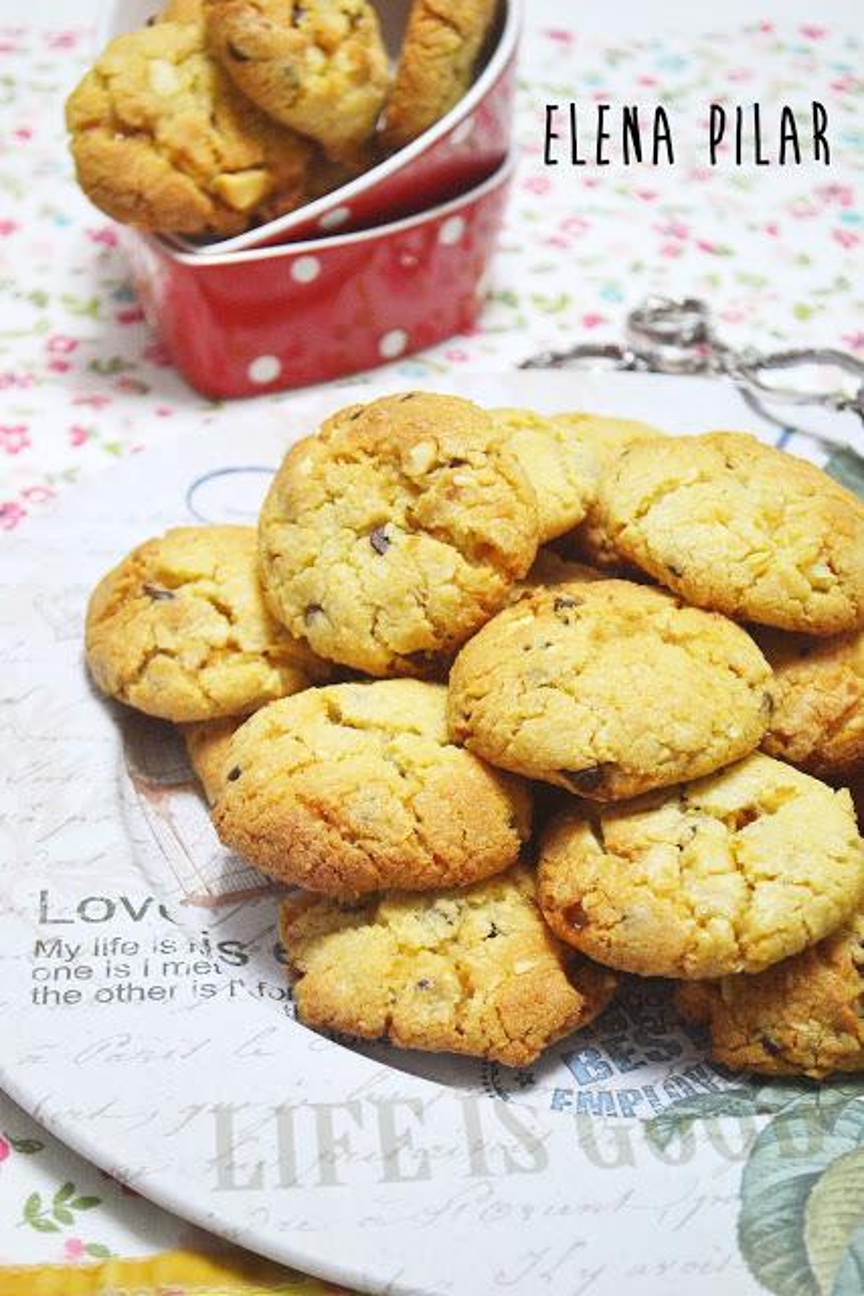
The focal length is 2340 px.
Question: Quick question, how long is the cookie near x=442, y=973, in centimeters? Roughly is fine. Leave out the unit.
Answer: 6

